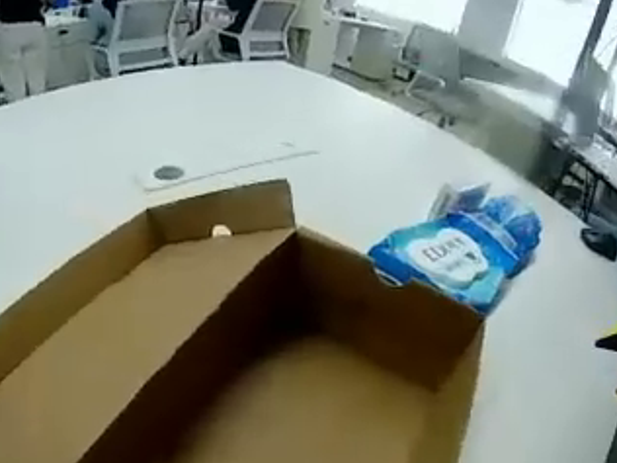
Operator: how far between the cardboard box at x=217, y=403 and the spot at pixel x=514, y=34
Report lengths in metres.
Robot: 4.73 m
Operator: Distance of the cardboard box at x=217, y=403 from camera < 0.1 m? Return a boolean.
Robot: False
Operator: Is the spot at pixel x=94, y=395 in excess of 0.4 m from the lens? Return a boolean.
Robot: False
Operator: depth of the spot at pixel x=608, y=206
Report lengths in metres.
Robot: 1.57 m
Operator: Measure the spot at pixel x=94, y=395 to the spot at pixel x=608, y=206, straight line. Report lengths in metres.
Robot: 2.07 m
Operator: Depth-wise, which is further back, the spot at pixel x=416, y=0 or the spot at pixel x=422, y=40?
Robot: The spot at pixel x=416, y=0
